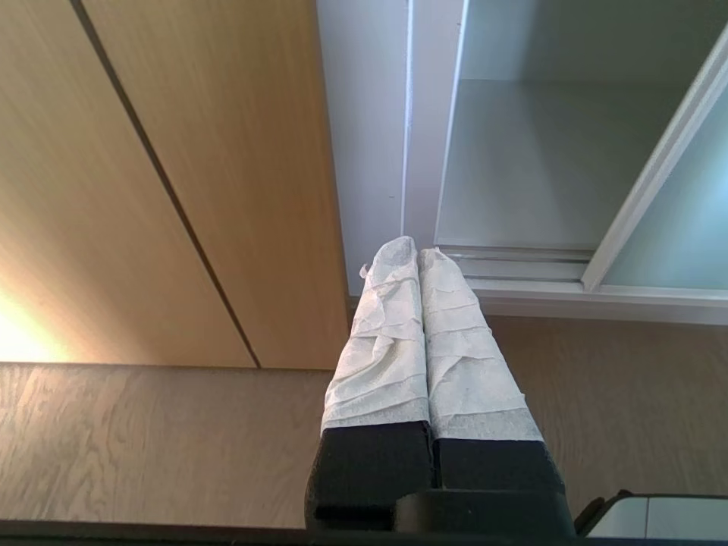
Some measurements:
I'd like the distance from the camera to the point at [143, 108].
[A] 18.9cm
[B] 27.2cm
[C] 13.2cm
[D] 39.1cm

[D] 39.1cm

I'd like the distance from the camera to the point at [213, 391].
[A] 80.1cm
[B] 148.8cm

[A] 80.1cm

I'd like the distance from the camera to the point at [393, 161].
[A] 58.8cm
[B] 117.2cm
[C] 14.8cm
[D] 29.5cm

[A] 58.8cm

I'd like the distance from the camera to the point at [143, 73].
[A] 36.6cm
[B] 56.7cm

[A] 36.6cm

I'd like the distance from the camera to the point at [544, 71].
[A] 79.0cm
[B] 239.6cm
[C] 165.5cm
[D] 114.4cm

[D] 114.4cm

